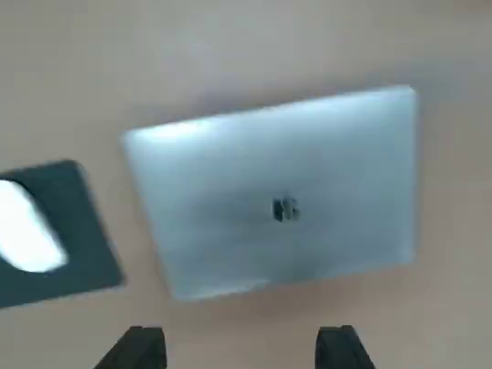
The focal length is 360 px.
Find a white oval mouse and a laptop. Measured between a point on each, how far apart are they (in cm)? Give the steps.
White oval mouse: pixel (5, 214), depth ≈ 37.5 cm
Laptop: pixel (293, 191), depth ≈ 40.2 cm
Gap across the image ≈ 31.0 cm
Depth gap = 40.2 - 37.5 = 2.7 cm
Straight-line distance = √(gap across the image² + depth gap²) = √(31.0² + 2.7²) = 31.1 cm
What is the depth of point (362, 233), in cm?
42.7
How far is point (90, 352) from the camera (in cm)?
48.1
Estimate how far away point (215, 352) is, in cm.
49.5
